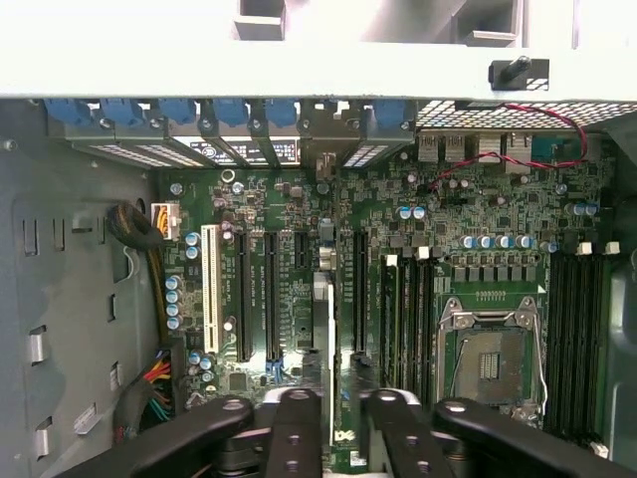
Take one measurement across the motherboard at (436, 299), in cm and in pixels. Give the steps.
Real size ≈ 30.9 cm
Endpoints: (171, 333), (601, 278)
Apparent size = √((601 − 171)² + (333 − 278)²) = 434 px
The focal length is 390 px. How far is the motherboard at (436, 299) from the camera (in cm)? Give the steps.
Distance = focal length × real size / apparent size = 390 × 30.9 / 434 = 27.8 cm
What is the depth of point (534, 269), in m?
0.274
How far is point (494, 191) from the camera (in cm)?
27.2
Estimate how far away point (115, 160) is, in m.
0.209
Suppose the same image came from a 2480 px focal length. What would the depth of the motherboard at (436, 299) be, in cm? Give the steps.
Distance = focal length × real size / apparent size = 2480 × 30.9 / 434 = 176.6 cm
